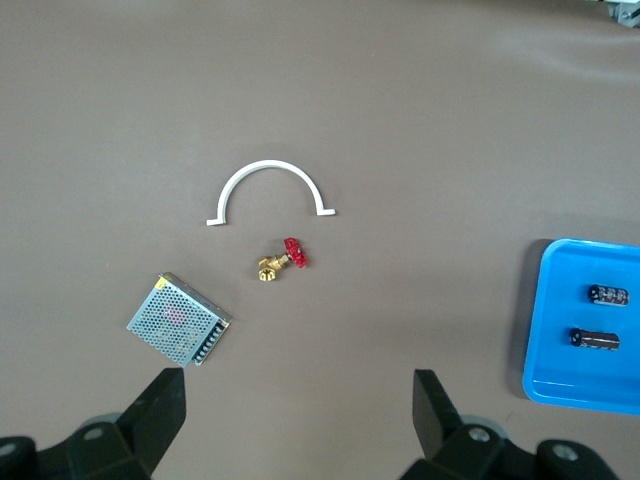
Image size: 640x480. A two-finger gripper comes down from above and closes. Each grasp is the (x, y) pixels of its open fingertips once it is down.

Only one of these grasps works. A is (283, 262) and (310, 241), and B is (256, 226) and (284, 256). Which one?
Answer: A

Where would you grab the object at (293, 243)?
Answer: [[285, 256], [306, 245]]

